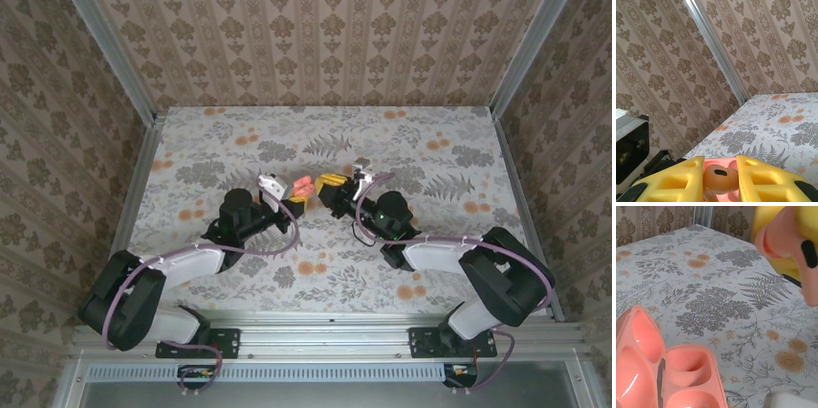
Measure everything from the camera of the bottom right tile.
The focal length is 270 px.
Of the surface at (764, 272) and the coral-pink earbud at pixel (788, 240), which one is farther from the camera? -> The surface at (764, 272)
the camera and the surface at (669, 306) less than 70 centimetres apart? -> Yes
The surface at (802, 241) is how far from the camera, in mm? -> Roughly 75 millimetres
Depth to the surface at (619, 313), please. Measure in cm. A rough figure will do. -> Roughly 40 centimetres
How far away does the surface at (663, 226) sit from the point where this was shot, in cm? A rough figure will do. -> Roughly 73 centimetres
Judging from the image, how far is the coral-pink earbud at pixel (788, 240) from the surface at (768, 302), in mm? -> Roughly 427 millimetres
